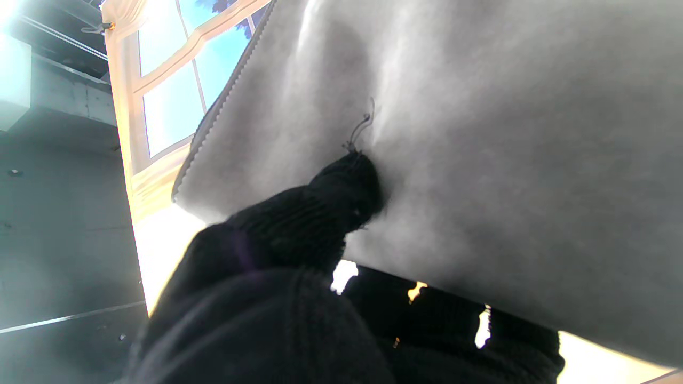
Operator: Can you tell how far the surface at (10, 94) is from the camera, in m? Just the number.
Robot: 1.58
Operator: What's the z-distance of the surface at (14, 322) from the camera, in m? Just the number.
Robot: 1.60
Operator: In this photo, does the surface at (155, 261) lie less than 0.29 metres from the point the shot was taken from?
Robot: nope
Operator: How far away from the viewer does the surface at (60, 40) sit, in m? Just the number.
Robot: 2.16
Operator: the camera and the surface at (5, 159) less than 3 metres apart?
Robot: yep
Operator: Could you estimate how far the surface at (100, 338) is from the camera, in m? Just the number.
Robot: 1.93
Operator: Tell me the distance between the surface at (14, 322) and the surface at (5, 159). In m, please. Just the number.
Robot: 1.06
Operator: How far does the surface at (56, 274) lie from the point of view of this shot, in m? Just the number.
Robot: 1.87
